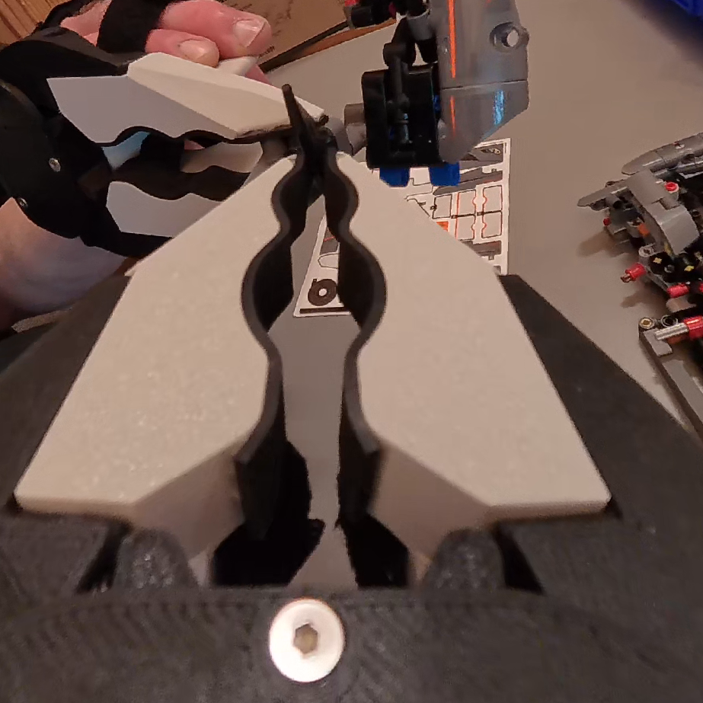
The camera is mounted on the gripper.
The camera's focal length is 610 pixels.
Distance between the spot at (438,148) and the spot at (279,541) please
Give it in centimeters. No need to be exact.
25 cm
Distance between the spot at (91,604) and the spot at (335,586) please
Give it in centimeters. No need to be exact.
30 cm
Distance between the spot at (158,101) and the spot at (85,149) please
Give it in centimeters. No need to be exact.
6 cm
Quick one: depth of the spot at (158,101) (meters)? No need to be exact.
0.18 m
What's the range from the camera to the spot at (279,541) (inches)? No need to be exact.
14 in
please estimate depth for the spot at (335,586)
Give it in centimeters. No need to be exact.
34 cm
